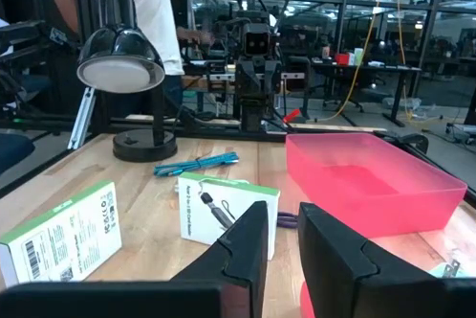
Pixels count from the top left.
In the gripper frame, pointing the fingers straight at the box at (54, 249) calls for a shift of 18.9 cm to the left and 10.5 cm down.
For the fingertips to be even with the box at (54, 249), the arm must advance 13.0 cm.
